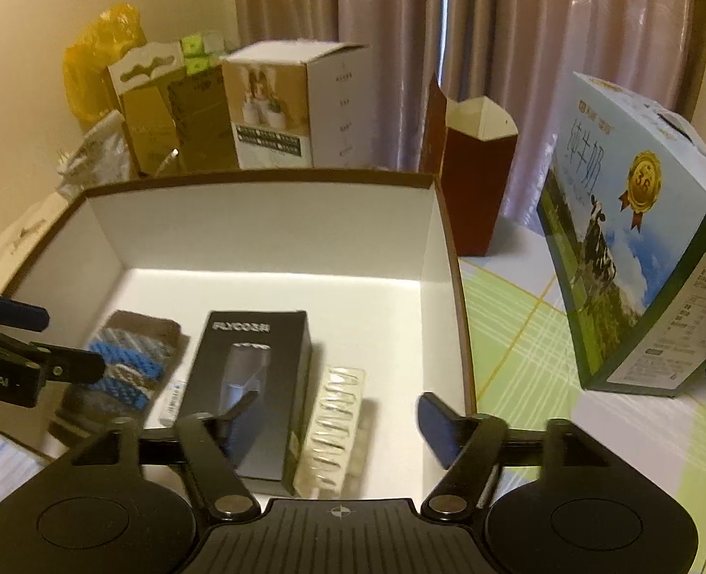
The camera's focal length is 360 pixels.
Give me the depth of the black carton at (253, 379). Answer in centimetres.
Answer:
Depth: 22.9 cm.
The dark red box at (478, 184) or the vial pack at (336, 428): which one is farther away from the camera?
Answer:
I'd go with the dark red box.
How much distance separates the camera from the surface at (110, 287)? Answer in centimetres.
Answer:
Somewhere near 34.7 cm.
